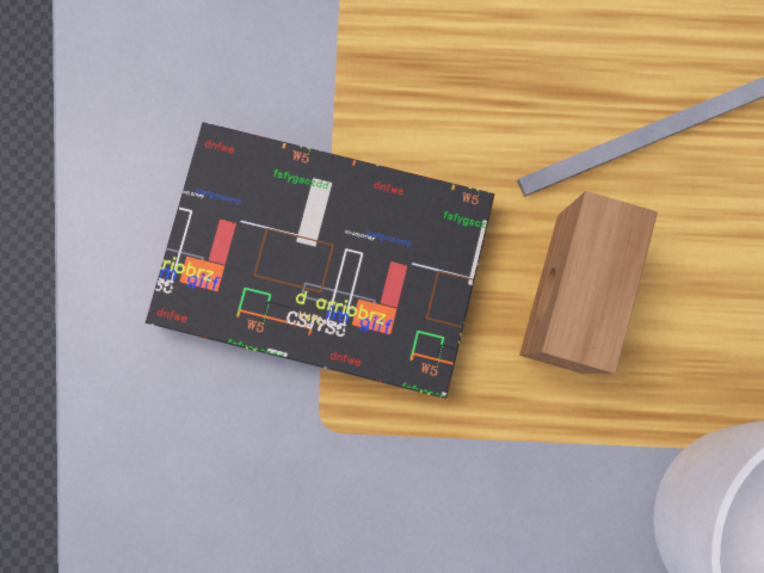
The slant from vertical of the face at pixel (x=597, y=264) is 90 deg.
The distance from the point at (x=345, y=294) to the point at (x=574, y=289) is 106 millimeters.
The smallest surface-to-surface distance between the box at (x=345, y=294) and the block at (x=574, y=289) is 32 millimeters.
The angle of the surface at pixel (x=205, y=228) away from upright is 90 deg.
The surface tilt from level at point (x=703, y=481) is 87 deg.
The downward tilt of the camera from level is 83 deg.
